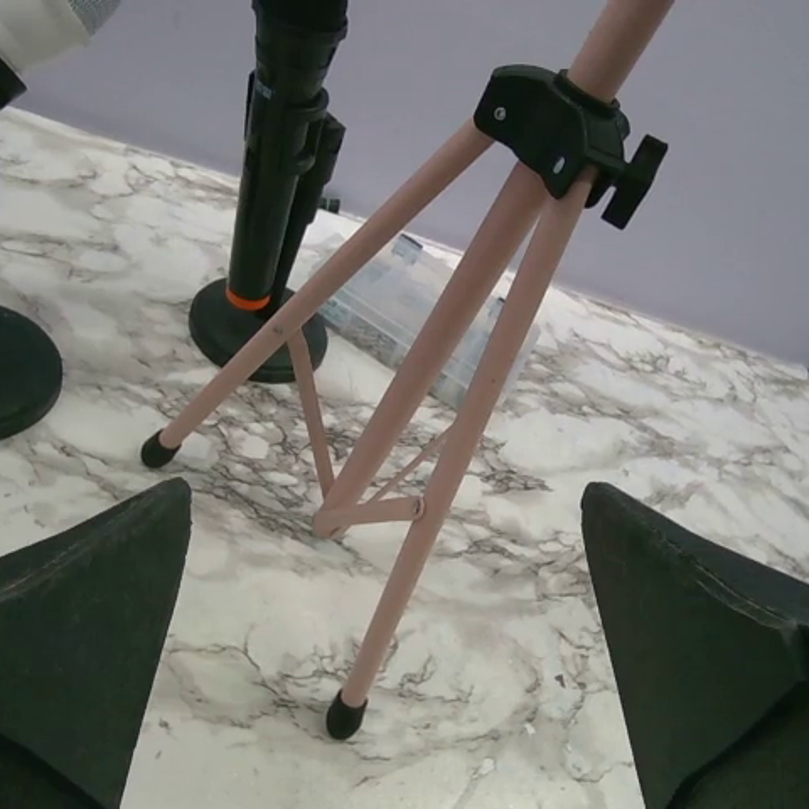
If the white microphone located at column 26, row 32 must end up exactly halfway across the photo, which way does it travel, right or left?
right

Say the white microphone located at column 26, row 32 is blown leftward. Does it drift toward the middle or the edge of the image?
the edge

